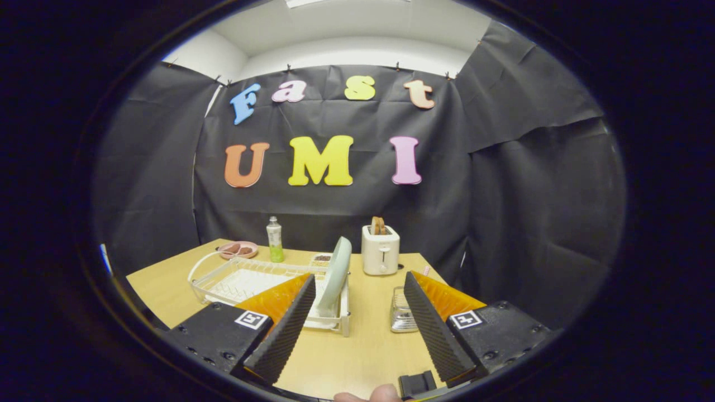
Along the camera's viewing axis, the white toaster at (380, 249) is 23 in out.
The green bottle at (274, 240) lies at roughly 26 in from the camera.
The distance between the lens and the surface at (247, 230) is 35 in.
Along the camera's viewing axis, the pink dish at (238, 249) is 27 in out.
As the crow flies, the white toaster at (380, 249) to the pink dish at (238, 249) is 26 in.
